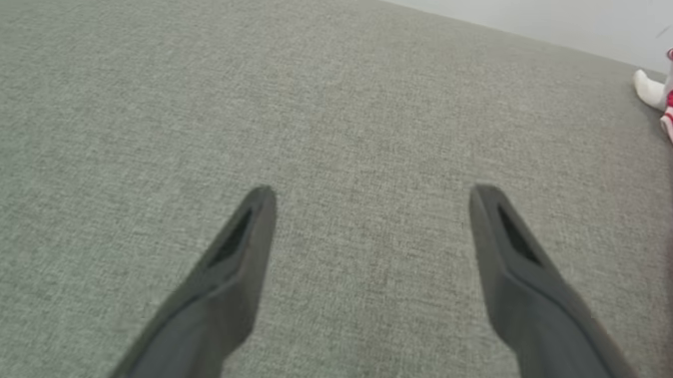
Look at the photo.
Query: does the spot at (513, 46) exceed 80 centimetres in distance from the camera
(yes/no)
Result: No.
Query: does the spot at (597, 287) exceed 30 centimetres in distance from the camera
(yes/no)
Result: No.
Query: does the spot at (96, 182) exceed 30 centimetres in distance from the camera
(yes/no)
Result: No.
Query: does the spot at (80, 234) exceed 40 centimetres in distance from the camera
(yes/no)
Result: No.
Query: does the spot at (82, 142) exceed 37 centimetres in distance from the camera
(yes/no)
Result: No.
